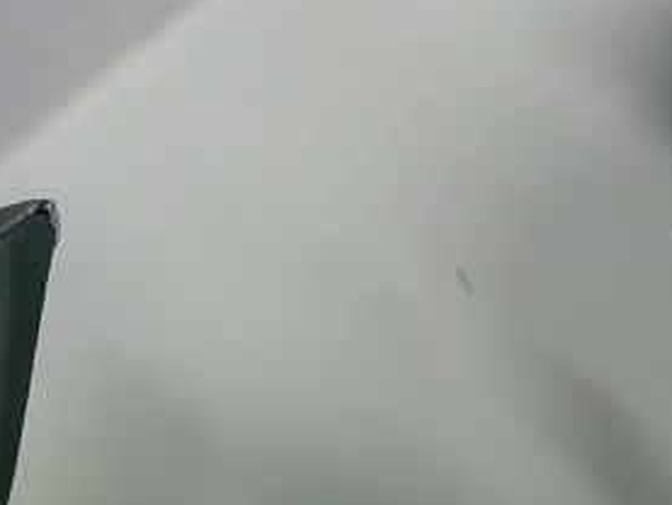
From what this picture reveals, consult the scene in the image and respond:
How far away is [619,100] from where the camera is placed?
183 millimetres

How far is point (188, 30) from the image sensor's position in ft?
0.757

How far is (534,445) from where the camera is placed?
14.0 centimetres

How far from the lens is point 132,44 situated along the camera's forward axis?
0.764 ft

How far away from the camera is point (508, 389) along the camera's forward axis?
149mm
